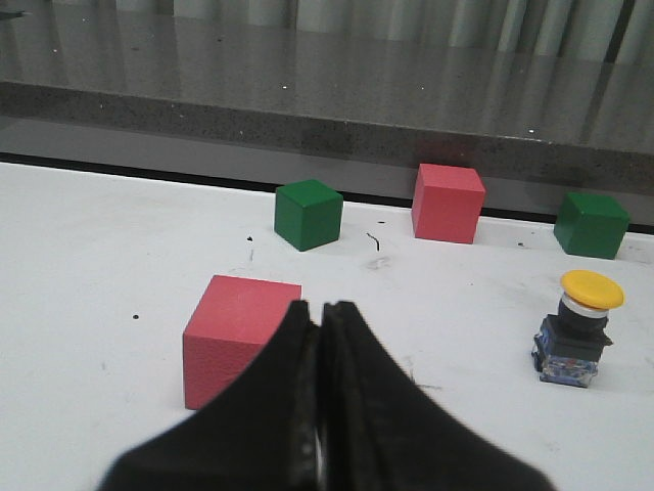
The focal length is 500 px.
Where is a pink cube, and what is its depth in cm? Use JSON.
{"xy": [236, 338], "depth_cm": 28.1}
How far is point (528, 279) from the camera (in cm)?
47.0
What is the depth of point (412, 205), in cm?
58.8
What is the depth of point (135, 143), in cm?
58.5
